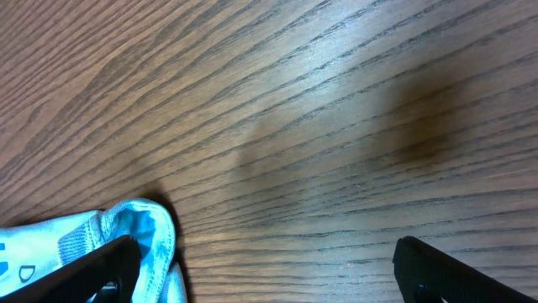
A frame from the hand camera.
how far in front of the tool tip is the cloth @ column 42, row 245, along the approach
Use a full sentence. -> Projected onto the approach axis, the distance from the fingertips to the cloth comes to 0.092 meters.
Please say if the cloth is on the left or right of the tool. Tell me briefly. -> Measured against the claw, the cloth lies left.
